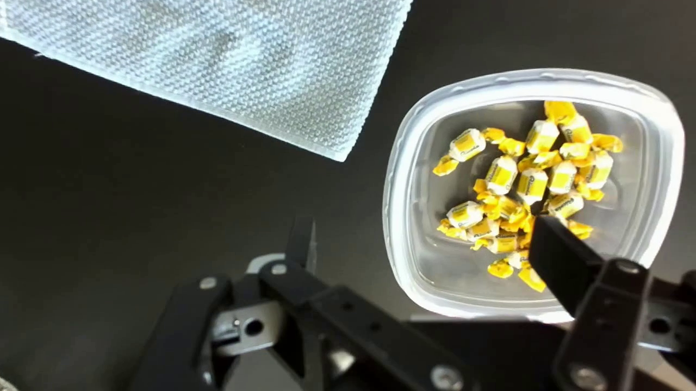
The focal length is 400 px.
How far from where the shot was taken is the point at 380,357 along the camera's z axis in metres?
0.075

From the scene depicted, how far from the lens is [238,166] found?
0.313 metres

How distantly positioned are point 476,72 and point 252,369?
35.1 cm

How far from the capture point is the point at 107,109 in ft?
0.992

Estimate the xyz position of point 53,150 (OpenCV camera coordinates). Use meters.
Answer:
(-0.239, -0.038, 0.322)

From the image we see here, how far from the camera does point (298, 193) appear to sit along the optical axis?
1.045ft

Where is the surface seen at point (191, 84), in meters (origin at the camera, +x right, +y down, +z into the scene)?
(-0.113, -0.080, 0.284)

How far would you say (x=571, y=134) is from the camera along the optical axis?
26.8 centimetres

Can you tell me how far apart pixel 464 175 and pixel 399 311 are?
14.2 centimetres

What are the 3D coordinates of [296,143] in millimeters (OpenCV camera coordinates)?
(-39, -39, 289)

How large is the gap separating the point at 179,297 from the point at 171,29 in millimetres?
229

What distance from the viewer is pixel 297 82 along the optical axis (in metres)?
0.277

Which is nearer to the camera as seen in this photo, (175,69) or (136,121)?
(175,69)

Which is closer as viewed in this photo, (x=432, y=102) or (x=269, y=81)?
(x=432, y=102)

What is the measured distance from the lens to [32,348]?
0.427m

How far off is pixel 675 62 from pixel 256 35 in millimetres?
271

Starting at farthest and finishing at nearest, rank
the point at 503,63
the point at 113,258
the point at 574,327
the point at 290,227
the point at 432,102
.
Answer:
the point at 113,258, the point at 290,227, the point at 503,63, the point at 432,102, the point at 574,327

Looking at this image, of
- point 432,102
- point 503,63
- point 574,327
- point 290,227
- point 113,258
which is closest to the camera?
point 574,327

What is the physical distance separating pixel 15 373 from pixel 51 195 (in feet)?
0.843

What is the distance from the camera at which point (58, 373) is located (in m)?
0.441

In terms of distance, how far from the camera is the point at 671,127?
223 millimetres

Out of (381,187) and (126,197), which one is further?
(126,197)

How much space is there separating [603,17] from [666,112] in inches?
2.91
